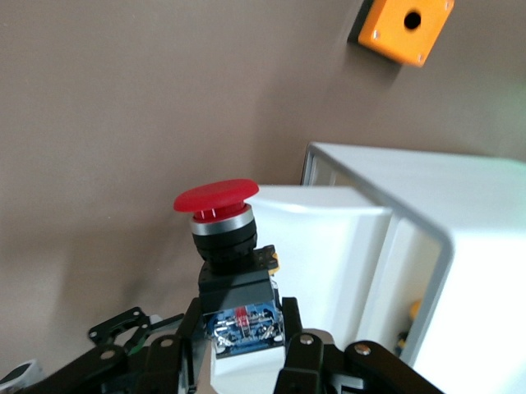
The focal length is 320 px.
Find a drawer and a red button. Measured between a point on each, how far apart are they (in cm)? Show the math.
Drawer: at (329, 246), depth ≈ 33.4 cm
Red button: at (215, 199), depth ≈ 14.0 cm
Difference in the image plane ≈ 10.2 cm
Depth difference = 33.4 - 14.0 = 19.4 cm
Straight-line distance = √(difference in the image plane² + depth difference²) = √(10.2² + 19.4²) = 21.9 cm
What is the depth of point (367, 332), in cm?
32.2
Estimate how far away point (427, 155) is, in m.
0.479
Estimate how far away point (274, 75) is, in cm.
41.1
